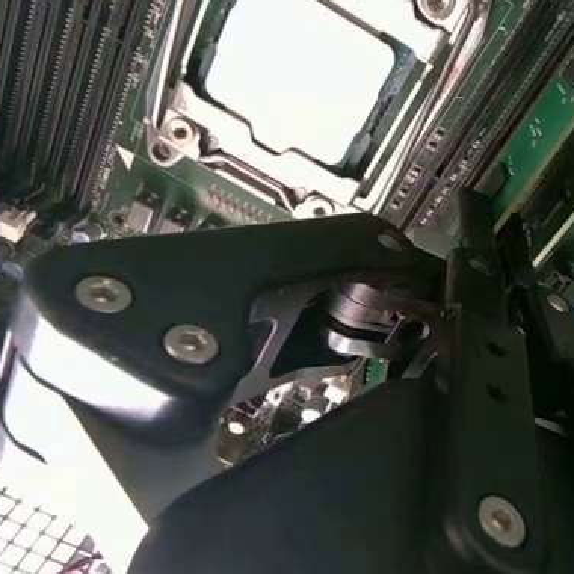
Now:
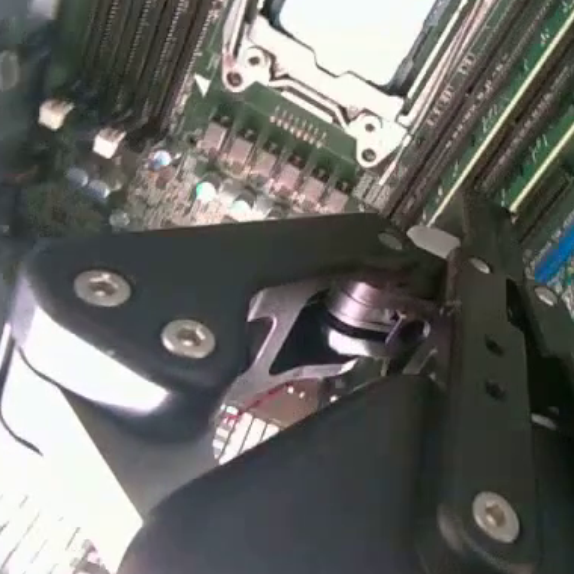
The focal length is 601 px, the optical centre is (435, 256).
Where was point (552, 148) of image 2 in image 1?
[542, 246]
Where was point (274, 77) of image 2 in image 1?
[205, 152]
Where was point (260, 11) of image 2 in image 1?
[184, 77]
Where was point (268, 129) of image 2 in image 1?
[204, 209]
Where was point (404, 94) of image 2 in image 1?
[359, 174]
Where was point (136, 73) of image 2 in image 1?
[48, 143]
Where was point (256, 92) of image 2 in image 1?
[186, 168]
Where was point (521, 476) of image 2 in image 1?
on the gripper
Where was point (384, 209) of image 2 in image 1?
hidden
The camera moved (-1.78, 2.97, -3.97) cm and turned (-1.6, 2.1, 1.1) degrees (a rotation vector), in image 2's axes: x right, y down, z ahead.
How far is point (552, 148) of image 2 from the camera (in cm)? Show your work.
Same point in image 1: (542, 246)
Lens distortion: small
With the camera's turn undone = (542, 246) rotated by (1.6, -2.1, -1.1) degrees = (519, 227)
Shift in y = 227 - 148 = 79 px
Pixels from centre = 227 - 256 = -29 px
Depth = (focal length × move down - pixels from centre × move ahead) / shift = (601 × 2.97 - (-29) × (-3.97)) / 79 = (1784.97 - 115.13) / 79 = 1669.84 / 79 = 21.1 cm
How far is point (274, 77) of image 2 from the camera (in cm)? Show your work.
Same point in image 1: (205, 152)
Lens distortion: small
With the camera's turn undone = (205, 152) rotated by (1.6, -2.1, -1.1) degrees = (176, 138)
Shift in x = 176 - 274 = -98 px
Pixels from centre = 176 - 435 = -259 px
Depth = (focal length × move right - pixels from centre × move ahead) / shift = (601 × (-1.78) - (-259) × (-3.97)) / (-98) = (-1069.78 - 1028.23) / (-98) = -2098.01 / (-98) = 21.4 cm
